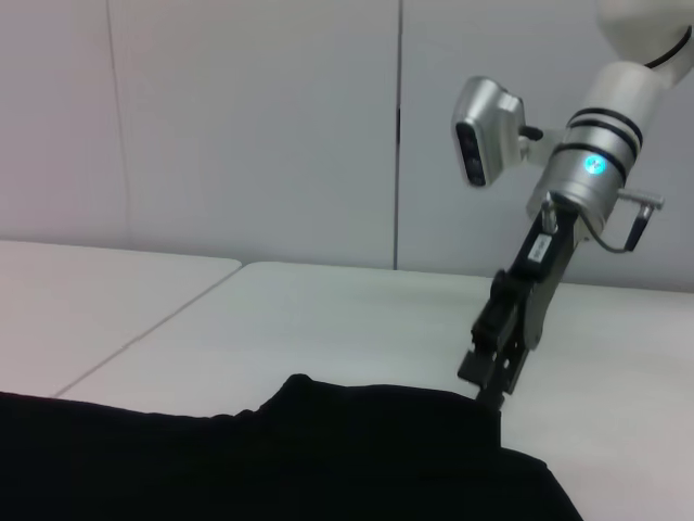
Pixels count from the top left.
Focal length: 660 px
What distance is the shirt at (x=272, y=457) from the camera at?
Roughly 44 cm
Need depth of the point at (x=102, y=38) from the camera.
Roughly 88 cm
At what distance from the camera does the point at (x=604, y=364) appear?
Roughly 60 cm
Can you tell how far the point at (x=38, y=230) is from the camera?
Roughly 99 cm
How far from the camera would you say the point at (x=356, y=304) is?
Roughly 74 cm
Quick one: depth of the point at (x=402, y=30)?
Roughly 80 cm
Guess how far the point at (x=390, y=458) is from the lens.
Roughly 43 cm
